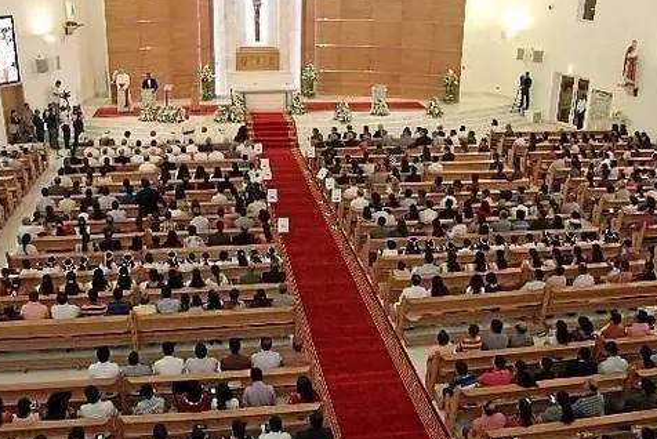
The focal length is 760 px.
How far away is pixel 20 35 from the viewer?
764 inches

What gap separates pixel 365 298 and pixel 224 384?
12.6 feet

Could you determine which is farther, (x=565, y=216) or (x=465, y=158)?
(x=465, y=158)

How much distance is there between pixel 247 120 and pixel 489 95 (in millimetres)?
9356

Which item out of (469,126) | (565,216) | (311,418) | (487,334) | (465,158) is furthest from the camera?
(469,126)

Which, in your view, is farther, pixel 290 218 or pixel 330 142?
pixel 330 142

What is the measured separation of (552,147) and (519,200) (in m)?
4.00

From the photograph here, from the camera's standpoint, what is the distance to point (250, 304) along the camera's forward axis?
9.54 m

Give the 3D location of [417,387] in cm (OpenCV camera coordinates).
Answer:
(103, 195, 877)

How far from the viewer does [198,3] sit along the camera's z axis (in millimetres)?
23966

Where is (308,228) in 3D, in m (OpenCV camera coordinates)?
(-0.36, 0.16, 13.55)

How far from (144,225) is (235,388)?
189 inches

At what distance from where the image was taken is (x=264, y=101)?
22.4m

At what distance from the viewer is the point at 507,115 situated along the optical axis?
937 inches

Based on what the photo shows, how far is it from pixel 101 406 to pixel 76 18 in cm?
1857

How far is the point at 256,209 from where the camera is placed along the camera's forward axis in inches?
509

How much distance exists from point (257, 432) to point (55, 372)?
9.91 ft

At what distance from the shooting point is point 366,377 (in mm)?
8974

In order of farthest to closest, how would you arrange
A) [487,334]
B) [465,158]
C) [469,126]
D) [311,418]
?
[469,126] > [465,158] > [487,334] > [311,418]

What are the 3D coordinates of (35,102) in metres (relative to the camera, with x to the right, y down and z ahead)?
(-7.91, -3.15, 20.32)

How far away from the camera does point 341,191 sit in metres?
13.9

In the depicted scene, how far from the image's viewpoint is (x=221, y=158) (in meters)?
16.0

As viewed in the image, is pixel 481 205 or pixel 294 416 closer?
pixel 294 416
